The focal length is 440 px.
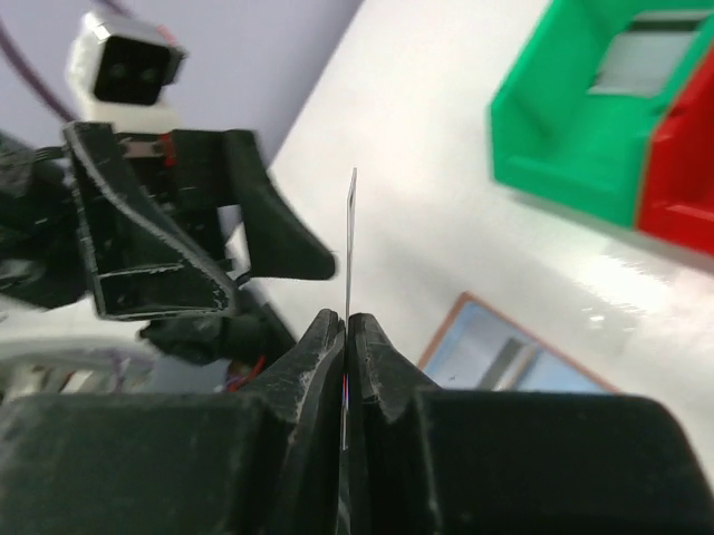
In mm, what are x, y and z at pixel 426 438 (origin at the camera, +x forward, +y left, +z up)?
(31, -5, -13)

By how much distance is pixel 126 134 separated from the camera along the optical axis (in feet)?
0.792

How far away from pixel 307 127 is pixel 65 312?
41.4cm

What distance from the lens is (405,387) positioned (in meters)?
0.080

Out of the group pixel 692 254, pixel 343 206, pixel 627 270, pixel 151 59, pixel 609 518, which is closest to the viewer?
pixel 609 518

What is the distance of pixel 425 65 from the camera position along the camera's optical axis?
0.521 m

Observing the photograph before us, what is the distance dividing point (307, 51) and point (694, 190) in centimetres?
62.3

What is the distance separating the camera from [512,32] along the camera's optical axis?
44.0 cm

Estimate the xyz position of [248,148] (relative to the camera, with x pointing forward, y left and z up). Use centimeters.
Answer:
(28.9, 7.0, 7.6)

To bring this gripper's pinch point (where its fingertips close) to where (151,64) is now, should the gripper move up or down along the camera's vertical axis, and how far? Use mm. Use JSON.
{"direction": "up", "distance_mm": 132}

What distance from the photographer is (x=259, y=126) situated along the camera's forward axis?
2.445 feet

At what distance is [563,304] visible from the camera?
323 millimetres

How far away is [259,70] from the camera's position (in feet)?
2.311

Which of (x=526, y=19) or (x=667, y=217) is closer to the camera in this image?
(x=667, y=217)

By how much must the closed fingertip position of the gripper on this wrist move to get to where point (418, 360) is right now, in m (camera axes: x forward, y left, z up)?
(0.247, -0.061, -0.069)

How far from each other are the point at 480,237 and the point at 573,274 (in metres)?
0.090

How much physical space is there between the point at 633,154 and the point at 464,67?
26.9 centimetres

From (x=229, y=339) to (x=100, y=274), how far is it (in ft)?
1.038

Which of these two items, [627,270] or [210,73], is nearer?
[627,270]

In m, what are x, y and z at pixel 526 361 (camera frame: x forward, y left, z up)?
(0.326, -0.129, -0.073)

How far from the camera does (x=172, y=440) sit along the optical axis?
3.1 centimetres

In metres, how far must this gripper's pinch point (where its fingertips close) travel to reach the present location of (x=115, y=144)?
0.162

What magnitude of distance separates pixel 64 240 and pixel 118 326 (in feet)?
0.678

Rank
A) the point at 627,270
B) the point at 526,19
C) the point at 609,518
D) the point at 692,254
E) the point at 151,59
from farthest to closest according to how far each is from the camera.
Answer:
the point at 526,19, the point at 627,270, the point at 692,254, the point at 151,59, the point at 609,518

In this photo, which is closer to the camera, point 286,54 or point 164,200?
point 164,200

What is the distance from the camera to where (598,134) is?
33.9 centimetres

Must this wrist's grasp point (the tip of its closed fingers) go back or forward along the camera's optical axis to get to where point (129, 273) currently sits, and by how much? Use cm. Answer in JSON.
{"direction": "forward", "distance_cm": 7.8}
